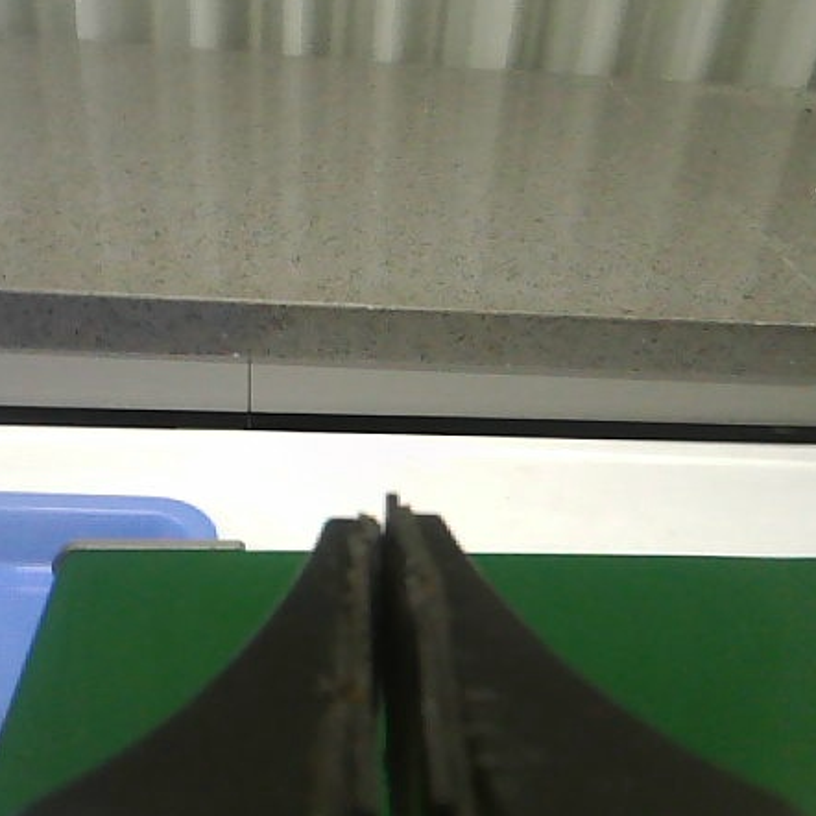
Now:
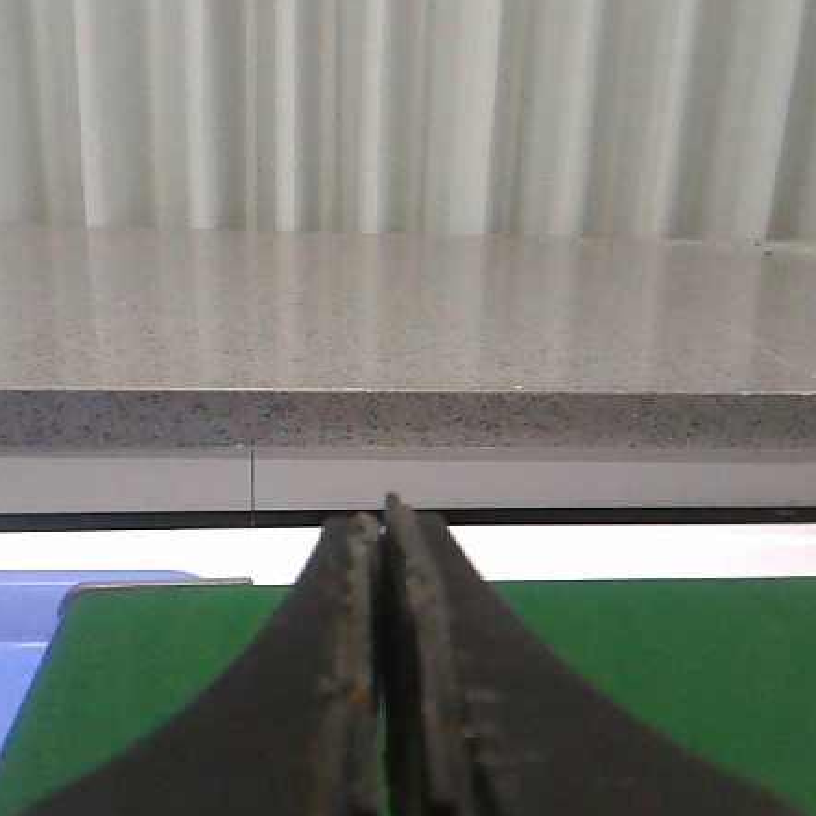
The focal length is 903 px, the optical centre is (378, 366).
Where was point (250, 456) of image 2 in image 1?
[247, 363]
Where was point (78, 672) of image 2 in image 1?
[72, 651]
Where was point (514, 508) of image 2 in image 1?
[511, 420]
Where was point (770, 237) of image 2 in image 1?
[814, 84]
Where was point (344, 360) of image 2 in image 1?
[346, 262]
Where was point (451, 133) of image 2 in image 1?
out of view
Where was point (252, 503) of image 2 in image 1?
[248, 405]
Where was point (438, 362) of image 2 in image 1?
[444, 268]
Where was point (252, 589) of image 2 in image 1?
[244, 557]
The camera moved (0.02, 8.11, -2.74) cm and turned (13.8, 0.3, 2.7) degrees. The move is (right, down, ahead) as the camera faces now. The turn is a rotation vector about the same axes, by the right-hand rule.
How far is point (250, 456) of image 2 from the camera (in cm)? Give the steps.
Same point in image 1: (247, 363)
Lens distortion: small
Corrected for the turn = (247, 363) rotated by (-13.8, -0.3, -2.7) degrees = (243, 591)
Shift in y = 591 − 456 = 135 px
Pixels from centre = 591 − 366 = 225 px
Depth = (focal length × move down − pixels from centre × move ahead) ÷ shift = (903 × 8.11 − 225 × (-2.74)) ÷ 135 = (7323.33 − (-616.5)) ÷ 135 = 7939.83 ÷ 135 = 58.8 cm
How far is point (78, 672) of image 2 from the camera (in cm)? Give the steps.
Same point in image 1: (72, 651)
Lens distortion: small
Corrected for the turn = (72, 651) rotated by (-13.8, -0.3, -2.7) degrees = (51, 933)
Shift in y = 933 − 672 = 261 px
Pixels from centre = 933 − 366 = 567 px
Depth = (focal length × move down − pixels from centre × move ahead) ÷ shift = (903 × 8.11 − 567 × (-2.74)) ÷ 261 = (7323.33 − (-1553.58)) ÷ 261 = 8876.91 ÷ 261 = 34.0 cm
